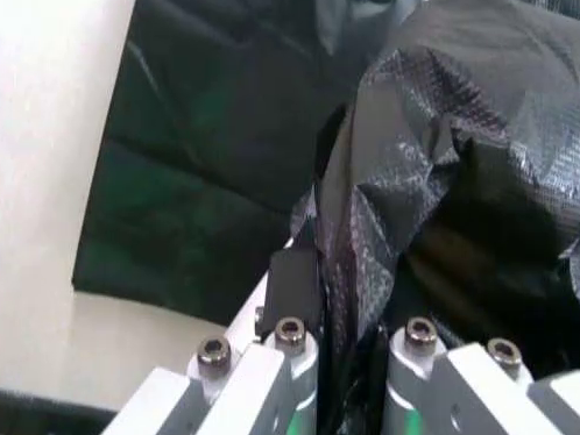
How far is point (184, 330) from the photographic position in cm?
44.4

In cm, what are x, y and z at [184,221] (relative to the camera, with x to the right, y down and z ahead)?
(-10.1, 0.3, 36.7)

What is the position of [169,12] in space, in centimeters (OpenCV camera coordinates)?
(-9.6, -12.3, 31.1)

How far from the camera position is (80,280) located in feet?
1.152

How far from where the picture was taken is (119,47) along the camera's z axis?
326 millimetres

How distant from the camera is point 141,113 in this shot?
327mm

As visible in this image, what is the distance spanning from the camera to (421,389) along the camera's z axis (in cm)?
8.2

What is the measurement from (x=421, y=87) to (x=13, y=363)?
0.476 metres

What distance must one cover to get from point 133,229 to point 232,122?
0.119 metres

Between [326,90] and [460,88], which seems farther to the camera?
[326,90]

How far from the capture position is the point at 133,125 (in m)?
0.328

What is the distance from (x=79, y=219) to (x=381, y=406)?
356 millimetres

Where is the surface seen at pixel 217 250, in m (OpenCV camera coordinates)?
(-0.073, 0.026, 0.386)

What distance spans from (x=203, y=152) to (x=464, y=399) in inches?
12.22

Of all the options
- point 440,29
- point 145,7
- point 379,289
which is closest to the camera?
point 379,289

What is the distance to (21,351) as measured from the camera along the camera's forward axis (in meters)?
0.409

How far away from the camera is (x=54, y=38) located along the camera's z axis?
0.312 m

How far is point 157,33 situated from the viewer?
31.3 centimetres

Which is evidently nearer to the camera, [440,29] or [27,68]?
[440,29]

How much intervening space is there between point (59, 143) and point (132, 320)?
6.40 inches

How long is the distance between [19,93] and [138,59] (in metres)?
0.101

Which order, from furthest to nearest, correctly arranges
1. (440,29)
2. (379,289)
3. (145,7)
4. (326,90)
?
1. (326,90)
2. (145,7)
3. (440,29)
4. (379,289)
